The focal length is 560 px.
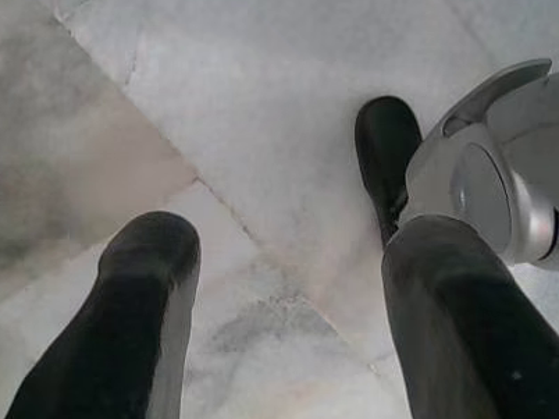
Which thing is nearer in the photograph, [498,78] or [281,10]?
[498,78]

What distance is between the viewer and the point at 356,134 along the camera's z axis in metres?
0.595

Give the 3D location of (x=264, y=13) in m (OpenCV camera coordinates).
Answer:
(-0.015, -0.201, 0.578)

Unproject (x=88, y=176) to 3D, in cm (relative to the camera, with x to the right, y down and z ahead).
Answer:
(-21.2, -3.6, 61.0)

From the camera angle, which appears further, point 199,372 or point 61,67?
point 199,372

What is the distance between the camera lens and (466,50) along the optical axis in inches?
23.13

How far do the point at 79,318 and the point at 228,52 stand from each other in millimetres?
548

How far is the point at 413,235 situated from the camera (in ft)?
0.319

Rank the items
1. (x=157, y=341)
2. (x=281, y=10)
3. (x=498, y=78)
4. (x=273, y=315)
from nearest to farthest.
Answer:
1. (x=157, y=341)
2. (x=498, y=78)
3. (x=281, y=10)
4. (x=273, y=315)

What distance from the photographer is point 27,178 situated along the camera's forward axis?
2.004 ft

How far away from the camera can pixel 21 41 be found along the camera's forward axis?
58.3cm

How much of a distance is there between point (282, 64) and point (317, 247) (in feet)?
0.660

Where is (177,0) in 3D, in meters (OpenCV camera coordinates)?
(-0.106, -0.215, 0.576)

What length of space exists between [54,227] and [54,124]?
0.116 metres

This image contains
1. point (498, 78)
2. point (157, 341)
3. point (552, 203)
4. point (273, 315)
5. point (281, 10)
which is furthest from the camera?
point (273, 315)

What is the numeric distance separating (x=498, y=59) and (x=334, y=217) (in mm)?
236

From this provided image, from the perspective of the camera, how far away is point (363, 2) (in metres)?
0.577

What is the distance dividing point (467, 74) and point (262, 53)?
0.705 ft

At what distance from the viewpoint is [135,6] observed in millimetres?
577

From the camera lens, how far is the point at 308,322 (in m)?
0.644

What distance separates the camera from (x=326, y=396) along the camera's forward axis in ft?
2.171

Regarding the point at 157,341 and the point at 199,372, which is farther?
the point at 199,372

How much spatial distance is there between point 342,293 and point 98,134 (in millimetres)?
325
